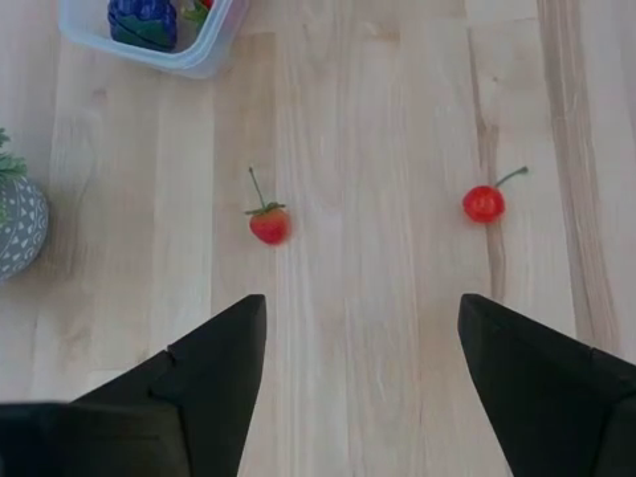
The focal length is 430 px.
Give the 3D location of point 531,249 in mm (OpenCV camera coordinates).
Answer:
(135, 7, 267)

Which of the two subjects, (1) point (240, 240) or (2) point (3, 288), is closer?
(1) point (240, 240)

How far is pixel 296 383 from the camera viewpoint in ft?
0.922

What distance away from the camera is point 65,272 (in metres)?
0.329

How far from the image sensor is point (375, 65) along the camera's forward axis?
30.9cm

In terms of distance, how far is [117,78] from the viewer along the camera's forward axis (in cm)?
35.1

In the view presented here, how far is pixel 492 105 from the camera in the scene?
28.7 centimetres

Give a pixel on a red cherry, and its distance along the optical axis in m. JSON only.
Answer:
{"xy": [484, 204], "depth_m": 0.258}

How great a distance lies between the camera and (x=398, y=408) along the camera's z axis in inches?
10.47

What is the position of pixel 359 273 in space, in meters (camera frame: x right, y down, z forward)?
(0.028, 0.023, 0.285)

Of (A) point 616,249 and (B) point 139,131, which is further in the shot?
(B) point 139,131

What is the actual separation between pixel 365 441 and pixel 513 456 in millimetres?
204

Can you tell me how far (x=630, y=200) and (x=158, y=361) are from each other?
0.294 meters

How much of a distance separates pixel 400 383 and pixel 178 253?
0.179 m

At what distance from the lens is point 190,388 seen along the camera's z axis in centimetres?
6.3

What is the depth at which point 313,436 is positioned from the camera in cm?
27.3

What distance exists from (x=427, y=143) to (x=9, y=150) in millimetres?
338

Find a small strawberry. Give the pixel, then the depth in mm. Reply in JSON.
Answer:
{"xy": [270, 224], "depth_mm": 289}

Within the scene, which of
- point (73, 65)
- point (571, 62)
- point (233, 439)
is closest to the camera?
point (233, 439)
